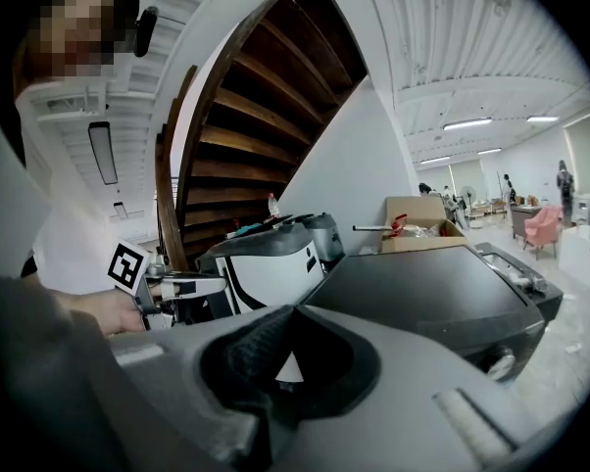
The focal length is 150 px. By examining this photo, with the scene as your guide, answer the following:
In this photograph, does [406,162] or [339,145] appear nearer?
[406,162]

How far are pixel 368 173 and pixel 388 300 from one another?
58.66 inches

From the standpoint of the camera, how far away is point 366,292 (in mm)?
406

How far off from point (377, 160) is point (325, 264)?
4.027 feet

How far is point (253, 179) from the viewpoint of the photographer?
1.46 meters

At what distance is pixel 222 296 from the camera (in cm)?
71.6

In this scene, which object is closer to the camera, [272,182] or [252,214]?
[272,182]

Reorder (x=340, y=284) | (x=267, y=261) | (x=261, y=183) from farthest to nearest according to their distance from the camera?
1. (x=261, y=183)
2. (x=267, y=261)
3. (x=340, y=284)

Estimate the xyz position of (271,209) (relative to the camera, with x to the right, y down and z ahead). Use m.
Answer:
(-0.148, -0.173, 0.930)

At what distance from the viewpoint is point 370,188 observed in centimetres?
145.8

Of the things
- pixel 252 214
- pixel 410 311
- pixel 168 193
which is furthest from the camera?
pixel 252 214

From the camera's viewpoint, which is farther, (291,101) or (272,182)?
(272,182)

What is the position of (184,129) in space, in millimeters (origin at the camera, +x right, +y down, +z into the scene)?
(-1033, -993, 1000)

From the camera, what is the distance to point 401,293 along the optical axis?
341 millimetres

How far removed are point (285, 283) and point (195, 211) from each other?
1.32 m

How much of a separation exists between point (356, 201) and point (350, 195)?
94mm

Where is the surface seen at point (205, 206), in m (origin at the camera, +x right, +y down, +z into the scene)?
(-0.939, -0.311, 1.390)

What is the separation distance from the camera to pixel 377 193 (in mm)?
1436

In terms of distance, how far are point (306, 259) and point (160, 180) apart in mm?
1599

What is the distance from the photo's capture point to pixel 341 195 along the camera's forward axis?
5.353 ft

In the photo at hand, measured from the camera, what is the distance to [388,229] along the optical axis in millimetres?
953

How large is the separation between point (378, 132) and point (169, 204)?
89.94 inches

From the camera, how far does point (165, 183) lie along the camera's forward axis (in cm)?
114.0
